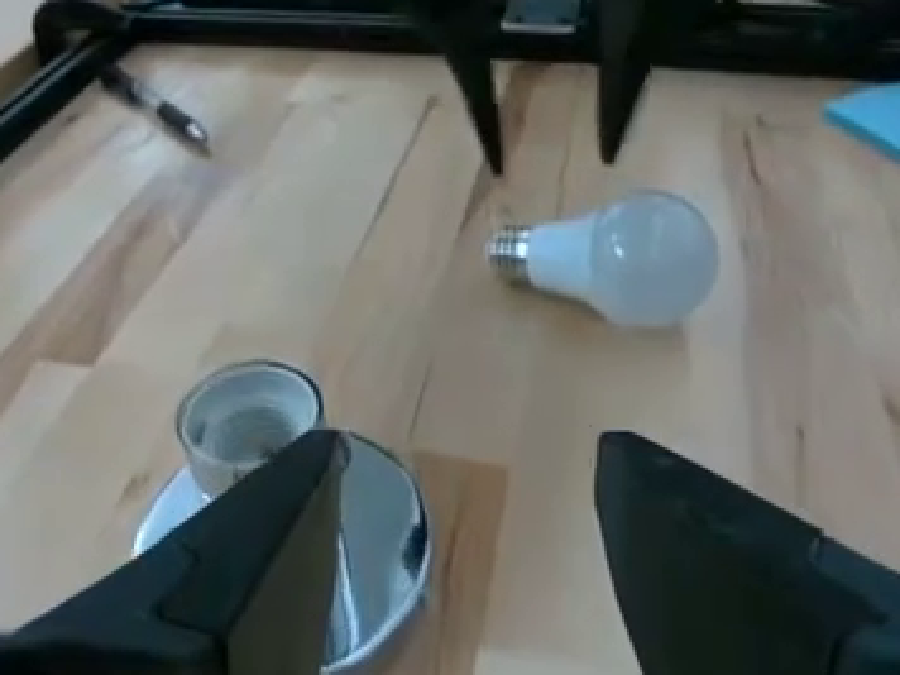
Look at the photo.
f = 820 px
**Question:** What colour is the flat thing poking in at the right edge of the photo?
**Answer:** Light blue

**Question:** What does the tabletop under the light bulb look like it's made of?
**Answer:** It looks like it's made of wood.

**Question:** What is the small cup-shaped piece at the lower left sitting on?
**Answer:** A shiny round base

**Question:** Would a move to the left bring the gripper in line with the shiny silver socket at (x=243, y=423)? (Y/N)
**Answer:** Y

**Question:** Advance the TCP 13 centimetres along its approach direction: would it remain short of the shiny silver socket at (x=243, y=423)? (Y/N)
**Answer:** N

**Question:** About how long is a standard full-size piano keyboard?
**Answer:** A standard 88-key piano keyboard is about 1.2 metres long.

